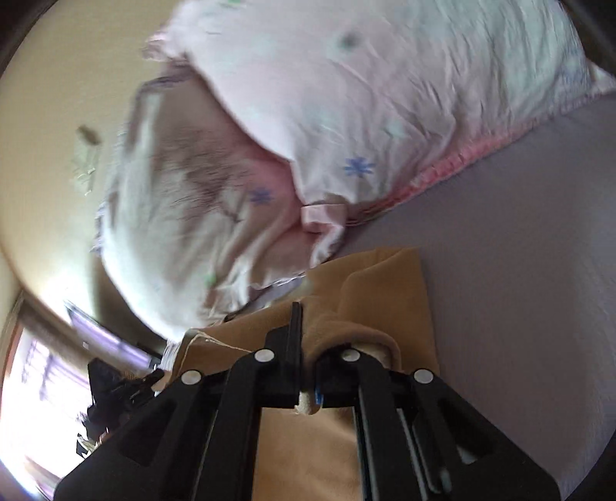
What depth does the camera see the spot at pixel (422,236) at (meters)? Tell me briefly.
About 0.193 meters.
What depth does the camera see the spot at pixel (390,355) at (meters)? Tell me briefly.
About 0.099 meters.
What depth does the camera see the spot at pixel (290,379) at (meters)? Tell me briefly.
About 0.073 meters.
